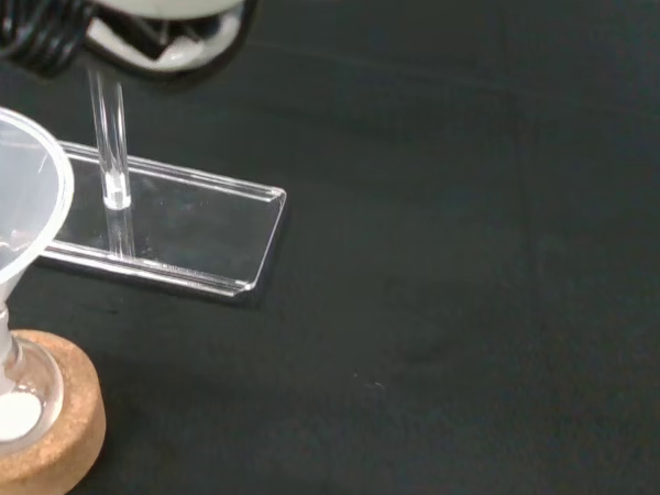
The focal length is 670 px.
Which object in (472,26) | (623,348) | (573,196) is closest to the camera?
(623,348)

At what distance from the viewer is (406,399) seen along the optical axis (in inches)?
14.33

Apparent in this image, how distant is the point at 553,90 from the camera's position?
63.9 cm

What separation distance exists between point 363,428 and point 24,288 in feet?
0.68

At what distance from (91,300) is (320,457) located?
0.522ft

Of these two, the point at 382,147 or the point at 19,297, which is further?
the point at 382,147

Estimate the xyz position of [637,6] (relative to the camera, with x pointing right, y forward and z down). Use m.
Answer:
(0.376, 0.824, -0.296)

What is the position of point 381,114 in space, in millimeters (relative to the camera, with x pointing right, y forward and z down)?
(43, 569, -113)

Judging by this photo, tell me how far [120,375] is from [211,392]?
0.05m

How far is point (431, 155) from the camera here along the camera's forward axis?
535 millimetres

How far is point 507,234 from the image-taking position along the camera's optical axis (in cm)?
47.6

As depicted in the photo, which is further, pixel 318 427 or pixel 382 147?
pixel 382 147

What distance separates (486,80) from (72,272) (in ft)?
1.37

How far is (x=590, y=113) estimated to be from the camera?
0.62 m

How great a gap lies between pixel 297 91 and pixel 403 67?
11.7 centimetres

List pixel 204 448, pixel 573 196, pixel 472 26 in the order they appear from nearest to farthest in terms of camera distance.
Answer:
pixel 204 448
pixel 573 196
pixel 472 26

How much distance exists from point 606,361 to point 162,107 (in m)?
0.37

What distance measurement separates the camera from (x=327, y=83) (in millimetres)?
595

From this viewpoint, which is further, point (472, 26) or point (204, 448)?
point (472, 26)

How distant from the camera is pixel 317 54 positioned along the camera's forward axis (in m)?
0.63

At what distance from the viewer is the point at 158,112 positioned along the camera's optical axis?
52.8 cm

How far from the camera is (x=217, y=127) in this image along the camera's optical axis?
525 millimetres

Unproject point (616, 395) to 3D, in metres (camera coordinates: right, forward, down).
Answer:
(0.163, 0.385, 0.085)
